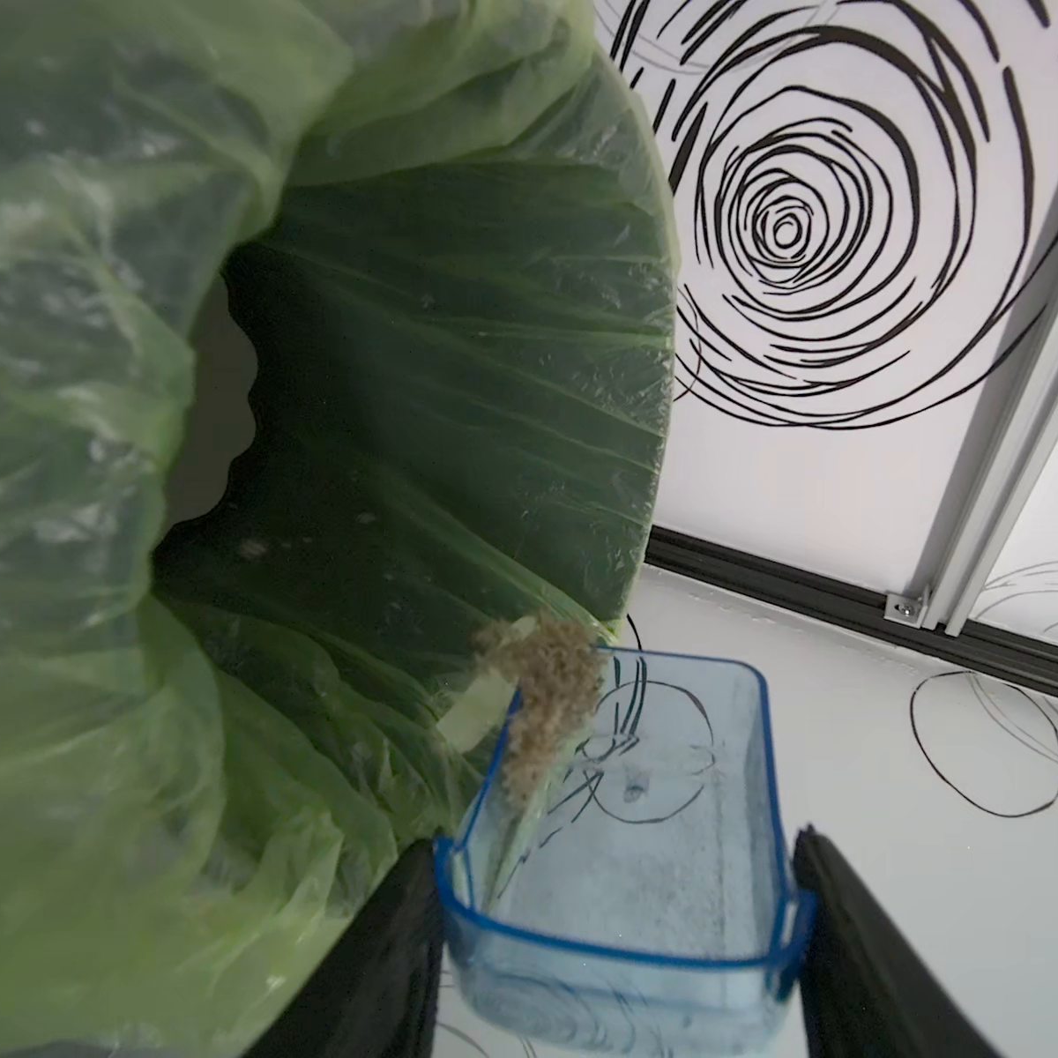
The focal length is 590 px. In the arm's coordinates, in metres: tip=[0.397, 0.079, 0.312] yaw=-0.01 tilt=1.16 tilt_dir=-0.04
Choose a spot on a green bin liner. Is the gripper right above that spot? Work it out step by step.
Green bin liner: pixel (19, 459)
Going straight down, the gripper lands at: (491, 805)
Gap right in the image ≈ -0.029 m
Gap up in the image ≈ 0.066 m
Image right, in the arm's axes = (cos(yaw), sin(yaw)) = (cos(-0.01), sin(-0.01)) = (1.000, -0.010)
Image up, in the arm's axes = (-sin(yaw), cos(yaw)) = (0.010, 1.000)
Move = gap right * image right + gap up * image up = -0.029 * (1.000, -0.010) + 0.066 * (0.010, 1.000) = (-0.028, 0.066) m
Target = tip + move = (0.397, 0.079) + (-0.028, 0.066) = (0.369, 0.145) m
Length of the move = sqrt((-0.028)^2 + 0.066^2) = 0.072 m
Lined up (within 0.02 m)? 0.072 >= 0.02, so no
